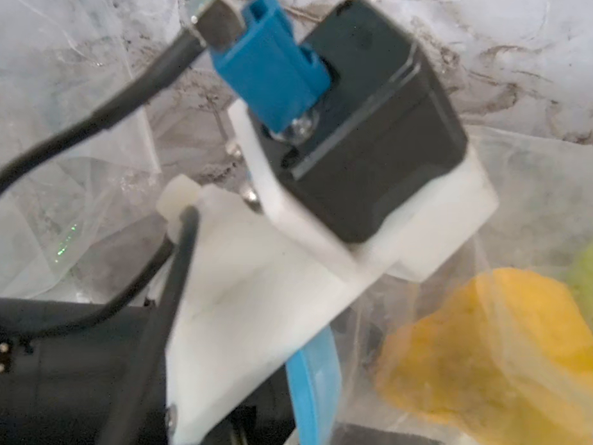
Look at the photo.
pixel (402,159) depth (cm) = 8
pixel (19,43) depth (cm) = 23
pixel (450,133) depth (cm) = 8
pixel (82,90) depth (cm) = 22
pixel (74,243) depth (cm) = 21
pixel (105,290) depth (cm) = 21
